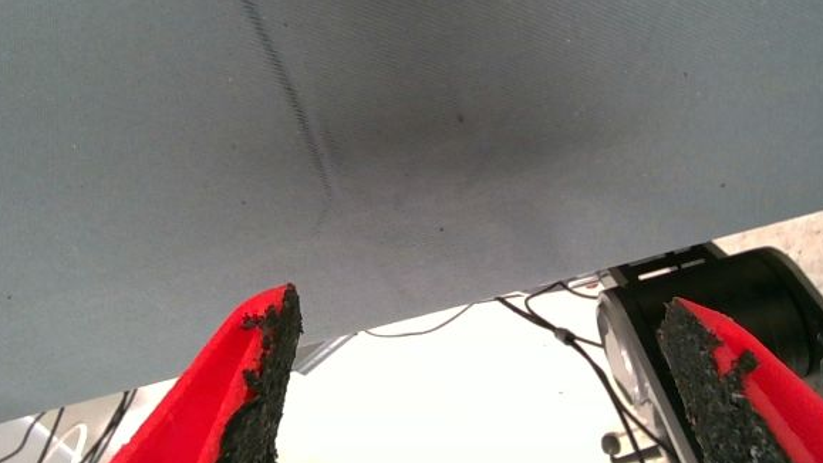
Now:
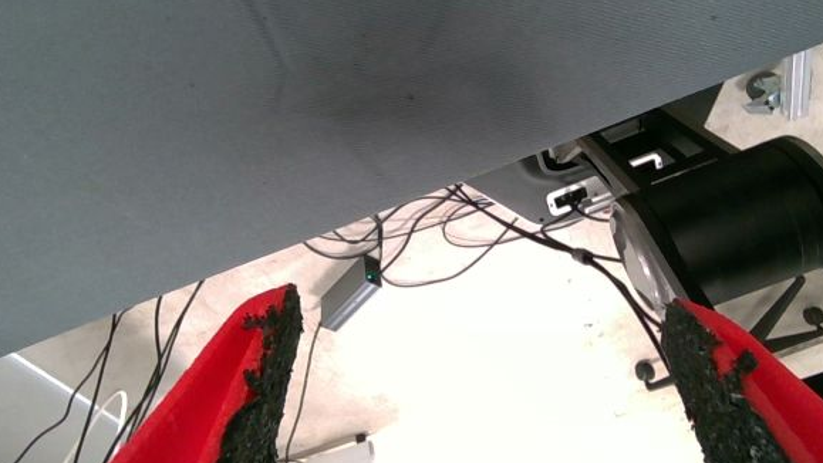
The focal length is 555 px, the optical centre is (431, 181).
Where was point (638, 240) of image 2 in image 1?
[623, 335]
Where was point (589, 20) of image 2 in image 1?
[612, 179]
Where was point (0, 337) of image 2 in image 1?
[9, 405]
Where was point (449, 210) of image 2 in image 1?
hidden
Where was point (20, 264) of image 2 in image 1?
[46, 341]
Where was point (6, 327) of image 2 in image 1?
[16, 396]
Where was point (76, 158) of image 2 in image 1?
[122, 254]
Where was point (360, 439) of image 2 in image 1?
out of view
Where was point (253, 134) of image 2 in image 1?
[292, 248]
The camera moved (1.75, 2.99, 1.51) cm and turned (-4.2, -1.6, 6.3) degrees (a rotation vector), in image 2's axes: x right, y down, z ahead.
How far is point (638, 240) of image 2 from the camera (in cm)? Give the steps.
Match in image 1: (623, 335)
Lens distortion: small
With the camera's turn undone = (623, 335) rotated by (4.2, 1.6, -6.3) degrees = (651, 271)
Parallax in y = 271 - 240 = 31 px
Pixels from centre = 271 - 181 = 90 px
Depth = (focal length · move down - pixels from centre · move ahead) / parallax = (555 · 2.99 - 90 · 1.51) / 31 = (1659.45 - 135.9) / 31 = 1523.55 / 31 = 49.1 cm
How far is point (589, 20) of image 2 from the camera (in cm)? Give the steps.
Match in image 1: (612, 179)
Lens distortion: small
With the camera's turn undone = (612, 179) rotated by (4.2, 1.6, -6.3) degrees = (627, 117)
Parallax in y = 117 - 20 = 97 px
Pixels from centre = 117 - 181 = -64 px
Depth = (focal length · move down - pixels from centre · move ahead) / parallax = (555 · 2.99 - (-64) · 1.51) / 97 = (1659.45 - (-96.64)) / 97 = 1756.09 / 97 = 18.1 cm
